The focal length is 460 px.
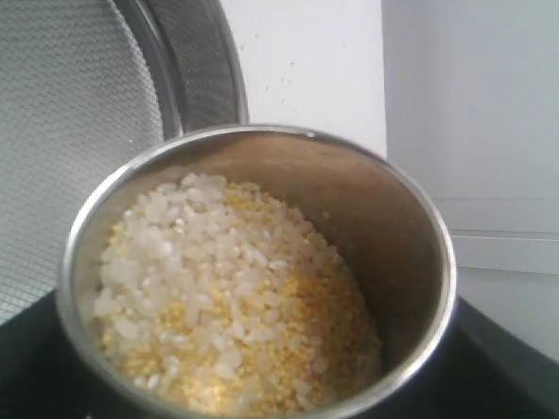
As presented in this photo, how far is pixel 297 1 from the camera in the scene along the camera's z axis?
13.51 inches

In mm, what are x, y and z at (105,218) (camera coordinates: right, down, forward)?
(-34, 2, 92)

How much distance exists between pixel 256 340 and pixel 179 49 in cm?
16.6

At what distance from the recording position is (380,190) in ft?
0.340

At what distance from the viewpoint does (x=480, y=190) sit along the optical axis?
0.780 m

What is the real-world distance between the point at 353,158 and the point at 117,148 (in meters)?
0.141

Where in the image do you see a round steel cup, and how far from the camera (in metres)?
(394,229), 0.103 metres

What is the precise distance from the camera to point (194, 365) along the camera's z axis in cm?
8.1

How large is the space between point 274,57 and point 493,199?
577mm

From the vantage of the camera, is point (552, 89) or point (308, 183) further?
point (552, 89)

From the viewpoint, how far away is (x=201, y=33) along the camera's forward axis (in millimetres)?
203

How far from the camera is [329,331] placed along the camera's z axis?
0.098 meters

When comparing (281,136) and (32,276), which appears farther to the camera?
(32,276)

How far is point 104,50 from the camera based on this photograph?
0.672 ft

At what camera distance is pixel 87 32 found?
19.9 cm

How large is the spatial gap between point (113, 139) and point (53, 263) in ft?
0.194

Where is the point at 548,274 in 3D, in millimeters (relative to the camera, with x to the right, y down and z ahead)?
(412, 100, 736)

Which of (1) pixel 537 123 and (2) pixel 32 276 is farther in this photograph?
(1) pixel 537 123
